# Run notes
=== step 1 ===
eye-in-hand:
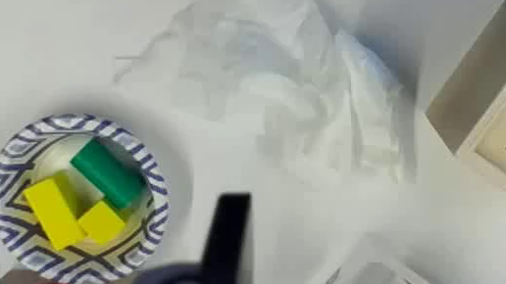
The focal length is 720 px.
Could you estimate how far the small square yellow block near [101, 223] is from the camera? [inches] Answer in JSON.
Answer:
{"value_in": 24.5}
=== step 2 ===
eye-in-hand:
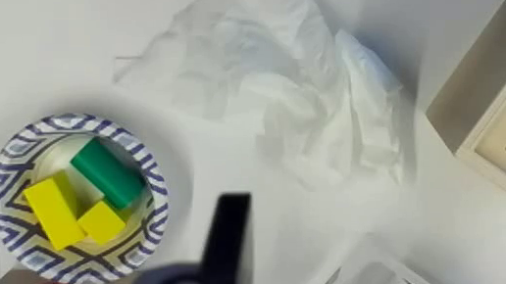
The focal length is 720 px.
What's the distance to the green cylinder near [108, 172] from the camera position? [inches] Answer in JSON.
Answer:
{"value_in": 24.2}
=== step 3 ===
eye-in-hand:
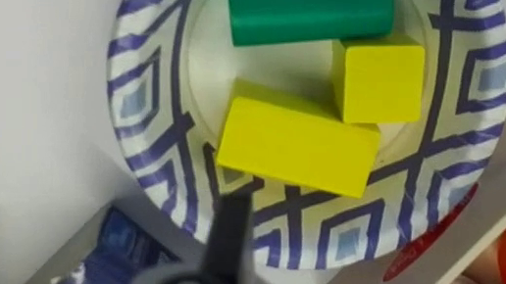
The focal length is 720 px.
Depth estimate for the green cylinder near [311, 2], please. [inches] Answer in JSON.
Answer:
{"value_in": 10.3}
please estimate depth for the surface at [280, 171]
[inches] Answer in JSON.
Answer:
{"value_in": 11.3}
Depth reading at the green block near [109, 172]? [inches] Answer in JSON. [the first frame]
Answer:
{"value_in": 24.2}
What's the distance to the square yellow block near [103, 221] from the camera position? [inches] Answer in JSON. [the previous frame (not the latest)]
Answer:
{"value_in": 24.5}
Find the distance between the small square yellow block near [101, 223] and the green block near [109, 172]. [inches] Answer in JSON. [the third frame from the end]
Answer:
{"value_in": 1.8}
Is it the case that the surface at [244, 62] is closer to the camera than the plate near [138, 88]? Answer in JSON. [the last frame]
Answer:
{"value": false}
